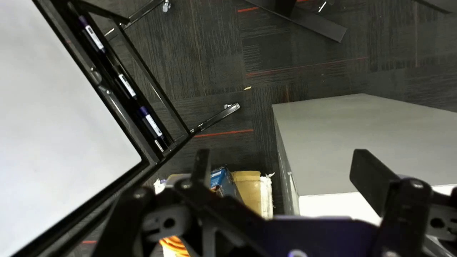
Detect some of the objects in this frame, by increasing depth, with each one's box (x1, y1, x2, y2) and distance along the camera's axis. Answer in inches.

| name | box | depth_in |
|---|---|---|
| black metal stand | [13, 0, 240, 257] | 19.0 |
| whiteboard | [0, 0, 141, 256] | 21.1 |
| gray cabinet | [273, 94, 457, 214] | 23.9 |
| black metal stand | [245, 0, 347, 42] | 46.8 |
| cardboard box | [232, 171, 273, 219] | 49.3 |

